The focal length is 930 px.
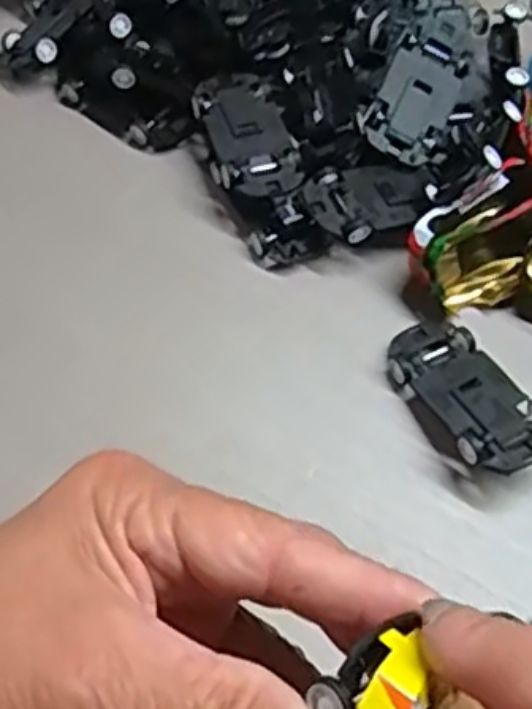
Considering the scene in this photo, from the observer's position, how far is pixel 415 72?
0.363 metres

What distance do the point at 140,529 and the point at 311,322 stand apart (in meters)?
0.156

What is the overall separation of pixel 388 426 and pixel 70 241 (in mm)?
166

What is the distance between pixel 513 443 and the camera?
0.298m

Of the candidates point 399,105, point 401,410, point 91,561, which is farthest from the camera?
point 399,105

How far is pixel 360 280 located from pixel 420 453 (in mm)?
69

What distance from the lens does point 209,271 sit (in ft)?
1.166

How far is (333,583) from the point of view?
194 millimetres

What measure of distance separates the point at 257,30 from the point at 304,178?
70 millimetres

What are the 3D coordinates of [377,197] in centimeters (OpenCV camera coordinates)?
(4.2, -5.9, 34.7)

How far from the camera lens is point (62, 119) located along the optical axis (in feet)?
1.285

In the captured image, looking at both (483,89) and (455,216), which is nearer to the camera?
(455,216)

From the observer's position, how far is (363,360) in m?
0.330

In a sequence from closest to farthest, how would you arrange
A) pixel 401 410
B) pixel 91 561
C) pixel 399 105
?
pixel 91 561, pixel 401 410, pixel 399 105

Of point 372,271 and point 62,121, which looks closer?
point 372,271

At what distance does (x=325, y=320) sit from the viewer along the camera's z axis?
0.340 metres

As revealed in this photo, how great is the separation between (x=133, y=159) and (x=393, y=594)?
0.238 metres

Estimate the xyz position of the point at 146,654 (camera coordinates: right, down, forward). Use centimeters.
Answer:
(-2.3, 5.7, 18.2)

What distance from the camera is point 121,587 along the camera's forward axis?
19.2cm

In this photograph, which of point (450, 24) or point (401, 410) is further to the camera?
point (450, 24)

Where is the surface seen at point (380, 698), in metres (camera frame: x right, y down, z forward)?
(0.020, 0.061, 0.170)

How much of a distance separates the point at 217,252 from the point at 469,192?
96 mm

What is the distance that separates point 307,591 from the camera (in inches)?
7.67
